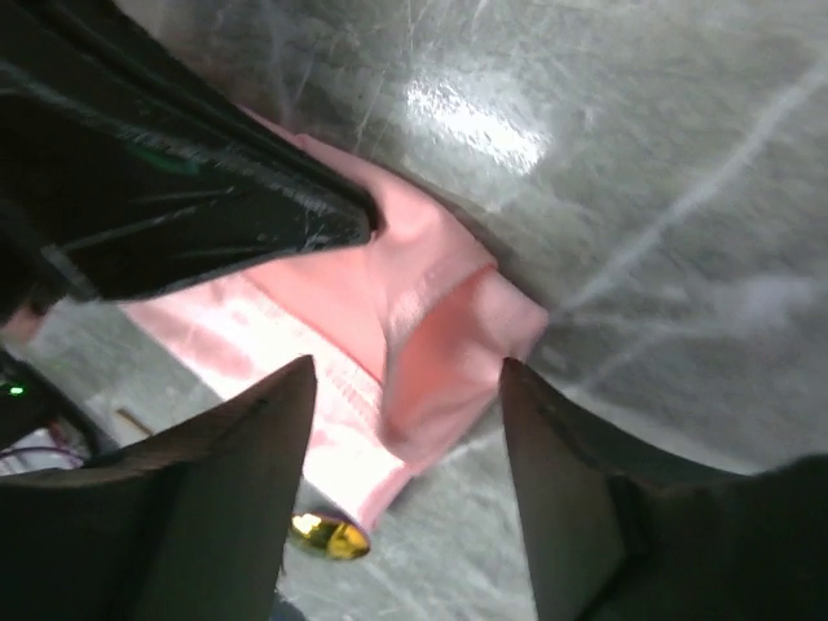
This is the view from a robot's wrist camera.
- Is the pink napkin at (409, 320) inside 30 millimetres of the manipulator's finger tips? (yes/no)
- Yes.
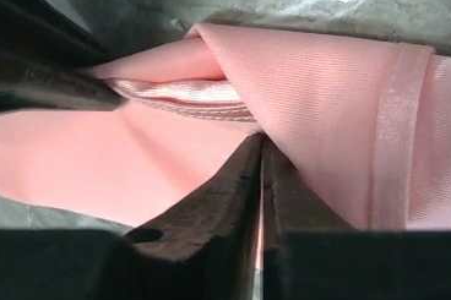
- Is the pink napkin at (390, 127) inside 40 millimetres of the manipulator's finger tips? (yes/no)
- No.
